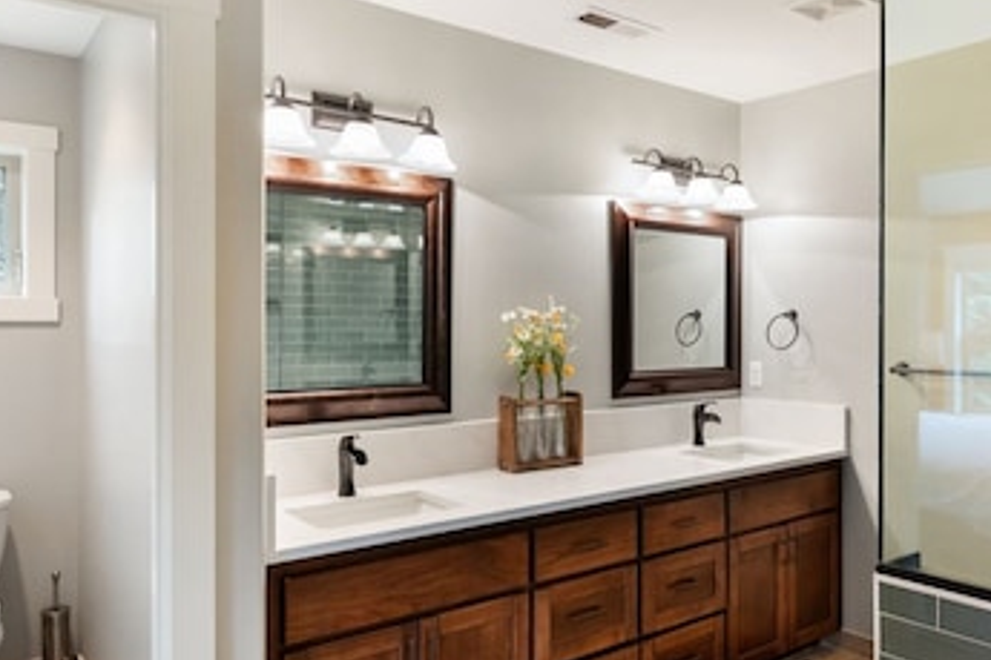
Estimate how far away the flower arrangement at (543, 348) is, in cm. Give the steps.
Edge pixels: (548, 300), (548, 397)
True span ~ 37.3 cm
Span in pixels = 397 - 300 = 97 px
Focal length ~ 780 px
Distance from the camera = focal length * true span / span in pixels = 780 * 37.3 / 97 = 299.9 cm
